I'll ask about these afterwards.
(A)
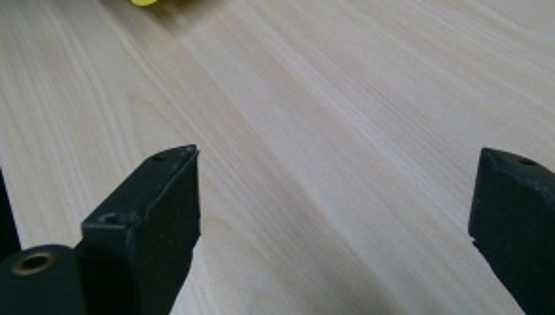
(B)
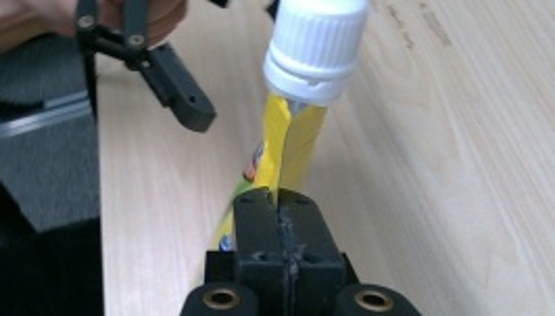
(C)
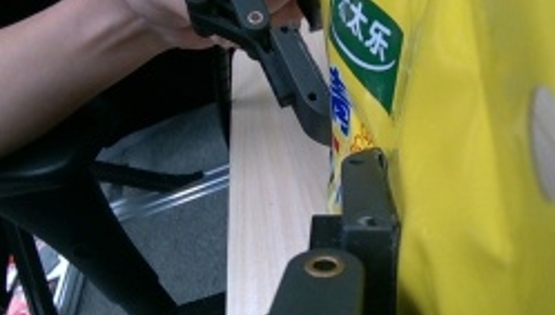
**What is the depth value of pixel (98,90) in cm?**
Judging by eye, pixel (98,90) is 36.3 cm from the camera.

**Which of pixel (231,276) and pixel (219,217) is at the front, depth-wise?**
Of pixel (231,276) and pixel (219,217), the camera is closer to pixel (231,276).

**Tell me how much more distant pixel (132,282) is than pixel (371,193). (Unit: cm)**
Seen from the camera, pixel (132,282) lies further off than pixel (371,193) by about 46.3 cm.

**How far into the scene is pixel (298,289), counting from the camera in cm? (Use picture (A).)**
From the lens, pixel (298,289) is about 14.0 cm away.

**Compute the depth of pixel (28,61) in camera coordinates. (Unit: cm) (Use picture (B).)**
The depth of pixel (28,61) is 138.0 cm.

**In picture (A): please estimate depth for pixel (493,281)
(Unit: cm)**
Relative to the camera, pixel (493,281) sits at a depth of 12.7 cm.

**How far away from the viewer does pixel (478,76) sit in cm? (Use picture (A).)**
From where the picture was taken, pixel (478,76) is about 16.7 cm away.

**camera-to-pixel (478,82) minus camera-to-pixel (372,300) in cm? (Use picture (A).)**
The depth of pixel (478,82) minus the depth of pixel (372,300) comes out to 3.3 cm.

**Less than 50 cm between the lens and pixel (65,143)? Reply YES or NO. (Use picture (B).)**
NO

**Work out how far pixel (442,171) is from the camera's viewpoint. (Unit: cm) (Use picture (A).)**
The estimated depth of pixel (442,171) from the camera is 15.0 cm.

